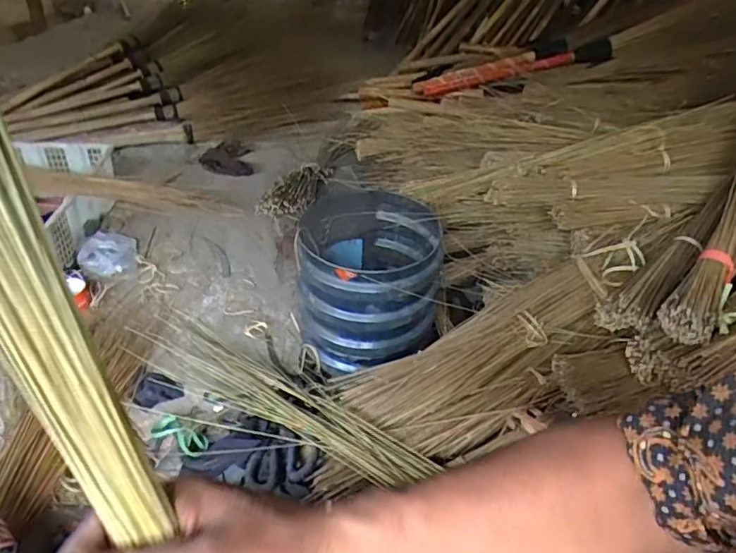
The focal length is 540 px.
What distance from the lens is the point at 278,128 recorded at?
1.854m

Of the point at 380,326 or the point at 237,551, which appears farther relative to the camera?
the point at 380,326

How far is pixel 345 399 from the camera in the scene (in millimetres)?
896

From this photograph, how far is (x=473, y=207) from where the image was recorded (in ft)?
3.228

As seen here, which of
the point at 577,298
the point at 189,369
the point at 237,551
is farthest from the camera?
the point at 189,369

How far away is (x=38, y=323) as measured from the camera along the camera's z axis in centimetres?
24.1

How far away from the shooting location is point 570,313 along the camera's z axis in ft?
2.877

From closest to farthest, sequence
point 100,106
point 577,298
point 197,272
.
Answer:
point 577,298 < point 197,272 < point 100,106

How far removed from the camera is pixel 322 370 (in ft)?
3.347

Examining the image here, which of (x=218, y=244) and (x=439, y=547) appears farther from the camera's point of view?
(x=218, y=244)

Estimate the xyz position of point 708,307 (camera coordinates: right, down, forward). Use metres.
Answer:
(0.462, 0.042, 0.733)

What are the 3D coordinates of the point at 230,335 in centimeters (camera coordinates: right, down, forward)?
(-28.0, 11.9, 109.9)

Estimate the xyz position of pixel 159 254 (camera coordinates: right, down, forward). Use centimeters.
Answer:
(-50.0, -5.3, 130.0)

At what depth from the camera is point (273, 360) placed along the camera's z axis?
1021 millimetres

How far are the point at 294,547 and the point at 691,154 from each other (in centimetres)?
104.3

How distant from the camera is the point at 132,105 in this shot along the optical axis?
184.7 cm

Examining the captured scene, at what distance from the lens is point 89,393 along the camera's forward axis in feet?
0.823

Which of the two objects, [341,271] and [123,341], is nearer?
[341,271]

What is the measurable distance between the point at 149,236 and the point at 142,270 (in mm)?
163

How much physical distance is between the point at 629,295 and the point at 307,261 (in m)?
0.495

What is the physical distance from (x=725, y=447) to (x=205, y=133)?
1748 mm

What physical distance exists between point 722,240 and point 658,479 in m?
0.656

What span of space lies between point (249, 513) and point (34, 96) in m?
1.946
